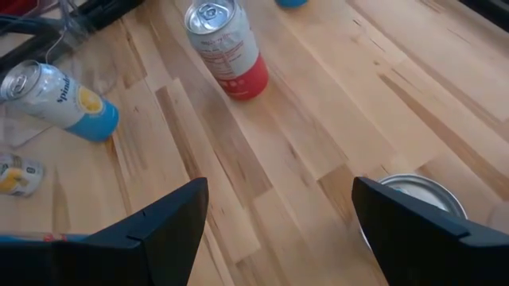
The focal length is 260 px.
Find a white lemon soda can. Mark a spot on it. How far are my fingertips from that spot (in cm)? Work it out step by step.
Where the fingertips would meet: at (285, 187), depth ≈ 10.9 cm
White lemon soda can: at (21, 171), depth ≈ 36.5 cm
Forward = object depth - fingertip depth = 36.5 - 10.9 = 25.6 cm
Right of the fingertips ≈ -35.1 cm
Down from the fingertips ≈ 2.1 cm
Straight-line distance = √(forward² + right² + down²) = √(25.6² + (-35.1)² + 2.1²) = 43.5 cm
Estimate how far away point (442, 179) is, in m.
0.256
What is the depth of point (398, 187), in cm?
14.3
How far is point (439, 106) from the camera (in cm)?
28.2
